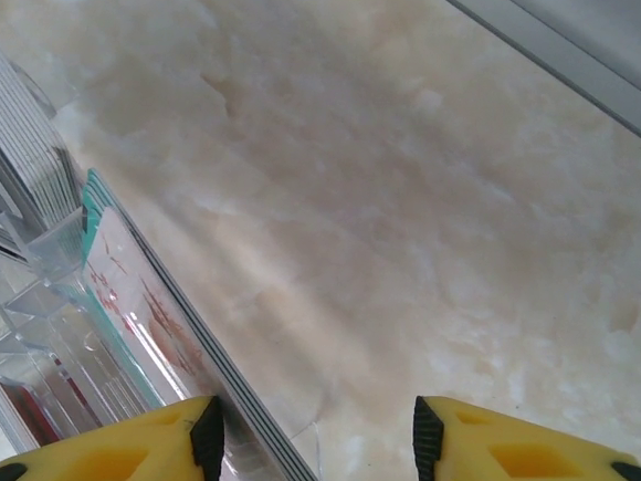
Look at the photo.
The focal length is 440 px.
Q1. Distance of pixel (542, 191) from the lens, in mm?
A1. 218 mm

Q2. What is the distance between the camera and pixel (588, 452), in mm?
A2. 65 mm

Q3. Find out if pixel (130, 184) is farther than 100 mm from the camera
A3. yes

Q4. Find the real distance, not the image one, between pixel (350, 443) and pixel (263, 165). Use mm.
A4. 138 mm

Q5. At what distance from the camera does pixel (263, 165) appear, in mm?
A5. 216 mm

